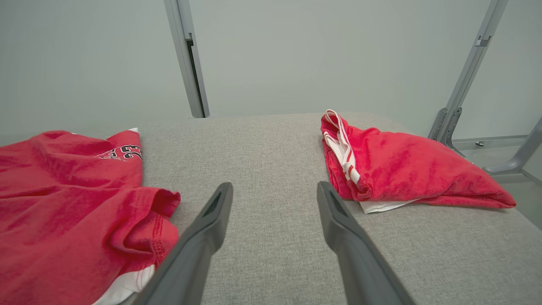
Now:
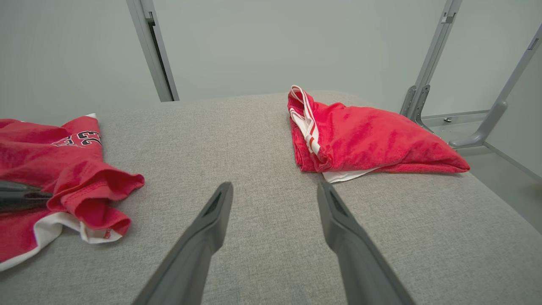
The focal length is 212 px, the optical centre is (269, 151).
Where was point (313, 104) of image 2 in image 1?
[348, 128]
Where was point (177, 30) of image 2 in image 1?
[212, 50]
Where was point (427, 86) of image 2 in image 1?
[458, 109]
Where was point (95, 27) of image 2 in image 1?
[139, 46]
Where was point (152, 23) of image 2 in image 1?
[191, 42]
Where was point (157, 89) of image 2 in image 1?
[190, 104]
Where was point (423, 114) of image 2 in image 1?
[454, 137]
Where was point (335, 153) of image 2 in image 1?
[375, 183]
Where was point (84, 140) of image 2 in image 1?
[127, 153]
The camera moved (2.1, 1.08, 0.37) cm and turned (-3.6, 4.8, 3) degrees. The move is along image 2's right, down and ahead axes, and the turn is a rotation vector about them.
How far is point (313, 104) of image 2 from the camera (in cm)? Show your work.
Match in image 1: (348, 128)
Lens distortion: small
Without the rotation = (348, 128) rotated by (3.6, -4.8, -3) degrees = (327, 112)
Parallax in x = 327 - 313 = 14 px
Pixels from centre = 327 - 269 = 58 px
Depth = (focal length * move right - pixels from centre * move ahead) / parallax = (212 * 2.1 - 58 * 0.37) / 14 = (445.2 - 21.46) / 14 = 423.74 / 14 = 30.3 cm
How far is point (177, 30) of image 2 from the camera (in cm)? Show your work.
Match in image 1: (212, 50)
Lens distortion: small
Without the rotation = (212, 50) rotated by (3.6, -4.8, -3) degrees = (184, 34)
Parallax in x = 184 - 177 = 7 px, too small to triangulate
Depth by eye ≈ 54.3 cm
